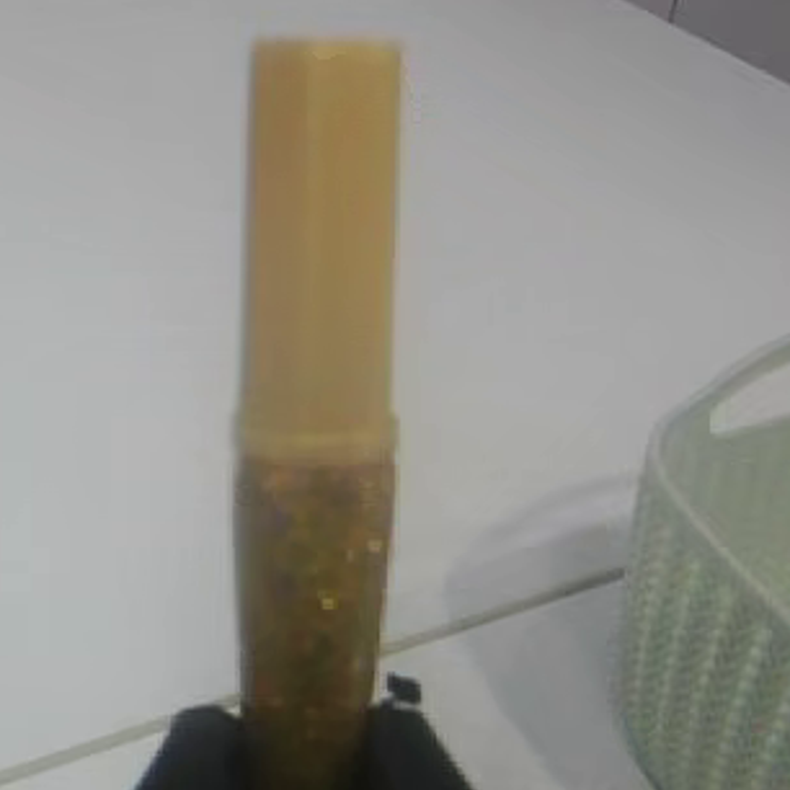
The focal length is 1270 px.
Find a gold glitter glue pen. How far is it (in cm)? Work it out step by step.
Position in the image: (316, 404)
Edge pixels: (235, 580), (384, 584)
Apparent size = sqrt((384 - 235)**2 + (584 - 580)**2) = 149 px
Real size ~ 1.3 cm
Distance = focal length * real size / apparent size = 1270 * 1.3 / 149 = 11.1 cm
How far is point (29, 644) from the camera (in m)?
0.358
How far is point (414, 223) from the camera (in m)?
0.579
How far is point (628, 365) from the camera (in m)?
0.497
